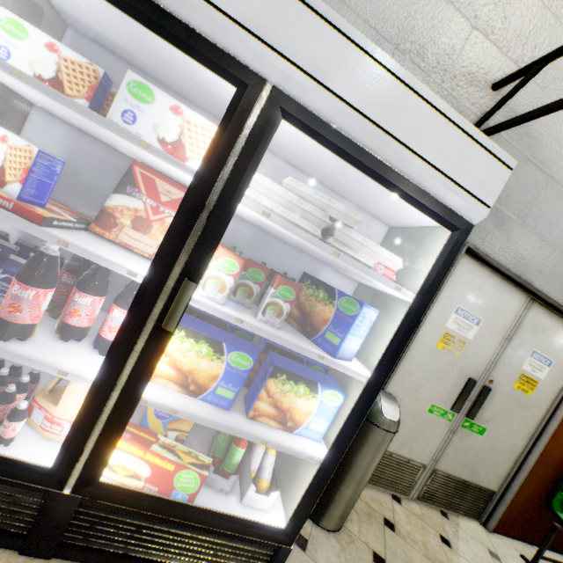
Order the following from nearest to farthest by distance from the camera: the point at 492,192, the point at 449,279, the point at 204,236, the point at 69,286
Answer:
the point at 204,236, the point at 492,192, the point at 69,286, the point at 449,279

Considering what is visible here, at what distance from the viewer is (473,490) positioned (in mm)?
2895

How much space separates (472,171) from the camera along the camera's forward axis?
1.15 m

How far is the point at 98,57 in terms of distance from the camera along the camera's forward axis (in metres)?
1.41

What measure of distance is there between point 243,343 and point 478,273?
2229 millimetres

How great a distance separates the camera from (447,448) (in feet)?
8.95

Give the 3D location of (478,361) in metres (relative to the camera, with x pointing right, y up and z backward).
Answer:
(1.84, -0.75, -2.62)

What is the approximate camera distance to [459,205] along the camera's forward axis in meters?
1.18

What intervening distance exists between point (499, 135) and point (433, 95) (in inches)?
64.0

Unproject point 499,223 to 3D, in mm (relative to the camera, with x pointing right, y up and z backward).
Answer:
(1787, 473, -2311)

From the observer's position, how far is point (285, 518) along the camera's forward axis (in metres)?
1.46

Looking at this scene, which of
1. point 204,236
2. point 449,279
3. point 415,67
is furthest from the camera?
point 449,279

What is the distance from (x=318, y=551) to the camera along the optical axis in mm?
1735

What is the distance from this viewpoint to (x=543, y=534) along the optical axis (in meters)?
3.09

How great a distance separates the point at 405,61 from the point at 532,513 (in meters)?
4.51

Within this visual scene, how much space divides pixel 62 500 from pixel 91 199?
1.37 m

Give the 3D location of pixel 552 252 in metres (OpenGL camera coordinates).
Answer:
(2.36, 0.25, -2.46)

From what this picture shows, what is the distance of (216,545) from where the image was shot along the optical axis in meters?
1.28

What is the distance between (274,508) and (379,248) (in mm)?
1465

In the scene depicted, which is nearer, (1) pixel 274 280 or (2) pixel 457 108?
(1) pixel 274 280

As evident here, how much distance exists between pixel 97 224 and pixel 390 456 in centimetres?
296

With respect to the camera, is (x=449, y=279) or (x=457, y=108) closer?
(x=457, y=108)

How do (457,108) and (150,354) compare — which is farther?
(457,108)
